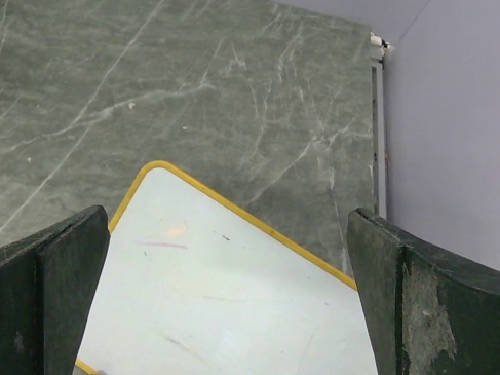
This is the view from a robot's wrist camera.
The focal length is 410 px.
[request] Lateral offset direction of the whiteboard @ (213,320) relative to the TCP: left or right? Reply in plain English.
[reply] Pretty sure it's left.
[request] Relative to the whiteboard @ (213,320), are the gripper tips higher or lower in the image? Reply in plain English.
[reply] The gripper tips are higher in the image.
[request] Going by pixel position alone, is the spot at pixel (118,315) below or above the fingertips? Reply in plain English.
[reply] In the picture, the spot at pixel (118,315) is below the fingertips.
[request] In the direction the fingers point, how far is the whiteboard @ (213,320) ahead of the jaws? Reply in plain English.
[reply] The whiteboard @ (213,320) is 3.9 cm ahead.
